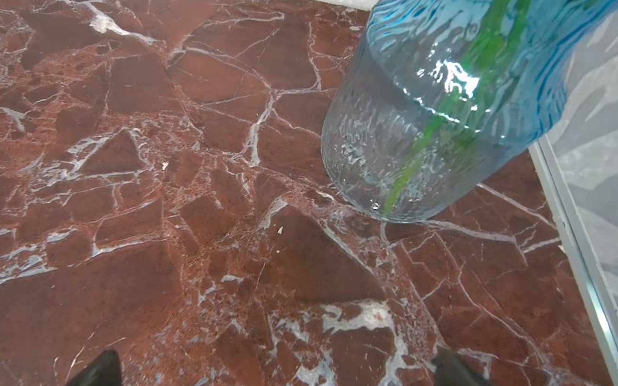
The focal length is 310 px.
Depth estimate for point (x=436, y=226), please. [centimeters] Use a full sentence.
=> Relative to the camera, point (x=436, y=226) sits at a depth of 27.7 centimeters.
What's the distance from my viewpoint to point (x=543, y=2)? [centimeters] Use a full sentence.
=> In this image, the depth of point (x=543, y=2) is roughly 14.3 centimeters.
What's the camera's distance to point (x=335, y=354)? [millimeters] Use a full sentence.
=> The distance between the lens and point (x=335, y=354) is 213 millimeters.
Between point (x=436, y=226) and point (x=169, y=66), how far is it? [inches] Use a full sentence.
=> Point (x=169, y=66) and point (x=436, y=226) sit about 10.8 inches from each other.
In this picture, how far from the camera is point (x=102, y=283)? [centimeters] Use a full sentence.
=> Point (x=102, y=283) appears at a camera distance of 19.4 centimeters.
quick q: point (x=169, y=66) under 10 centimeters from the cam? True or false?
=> False.
